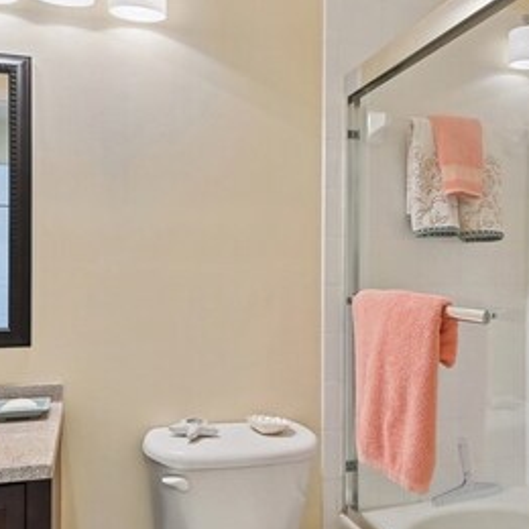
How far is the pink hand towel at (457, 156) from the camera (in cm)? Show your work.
Endpoints: (454, 115), (467, 197)
Real span ≈ 22.2 cm
Span in the image = √((467 − 454)² + (197 − 115)²) = 83 px
Focal length ≈ 590 px
Depth = focal length × real span / span in the image = 590 × 22.2 / 83 = 157.8 cm
